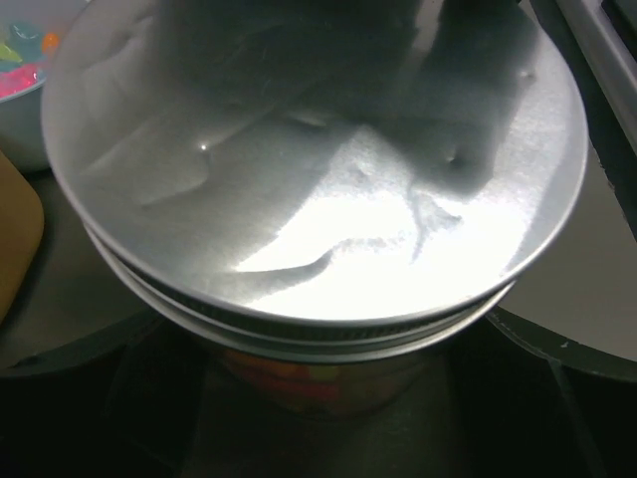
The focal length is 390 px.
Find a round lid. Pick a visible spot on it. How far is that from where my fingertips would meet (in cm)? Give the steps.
Where the fingertips would meet: pixel (326, 289), depth ~ 14.9 cm
Round lid: pixel (291, 159), depth ~ 5.8 cm
Ahead = object depth - fingertip depth = 5.8 - 14.9 = -9.1 cm
Right of the fingertips ~ -0.6 cm
Down from the fingertips ~ -3.1 cm
Distance = sqrt(ahead**2 + right**2 + down**2) = sqrt((-9.1)**2 + (-0.6)**2 + (-3.1)**2) = 9.6 cm
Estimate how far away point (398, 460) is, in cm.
12.3
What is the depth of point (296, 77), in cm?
6.4
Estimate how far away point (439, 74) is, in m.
0.065
